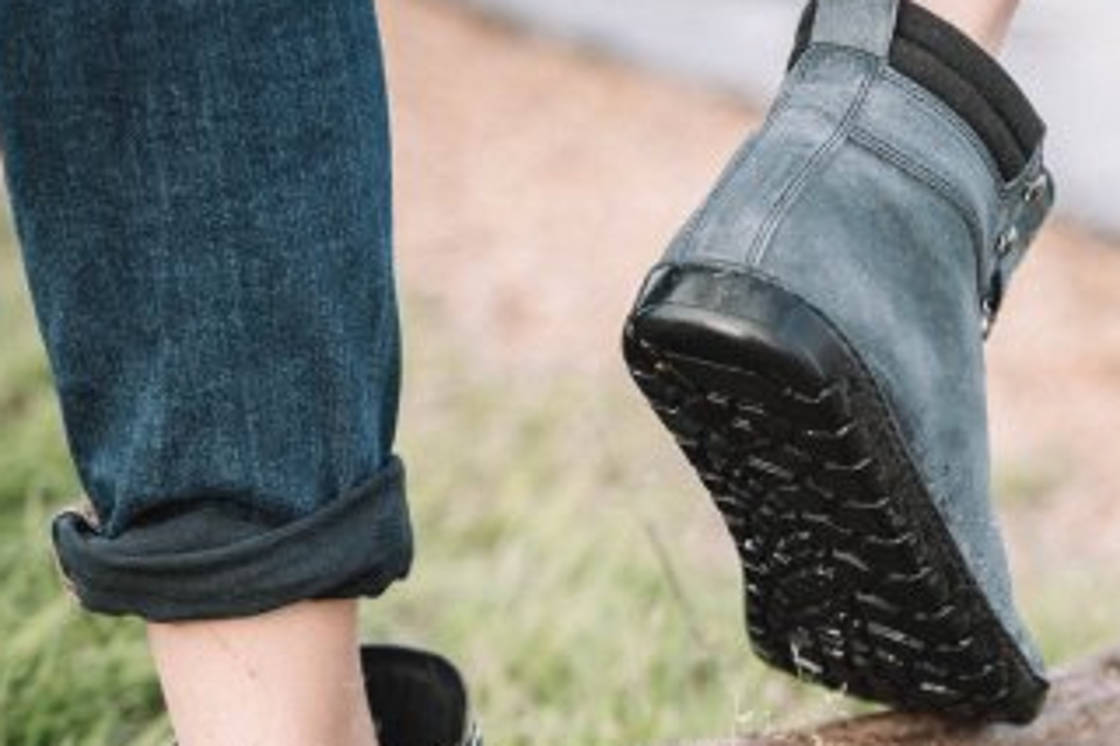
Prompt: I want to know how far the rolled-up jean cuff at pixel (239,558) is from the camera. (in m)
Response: Approximately 0.552 meters.

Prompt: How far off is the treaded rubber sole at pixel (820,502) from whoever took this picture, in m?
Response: 0.568 meters, roughly.

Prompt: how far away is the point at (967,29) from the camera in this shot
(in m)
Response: Looks like 0.607 meters.

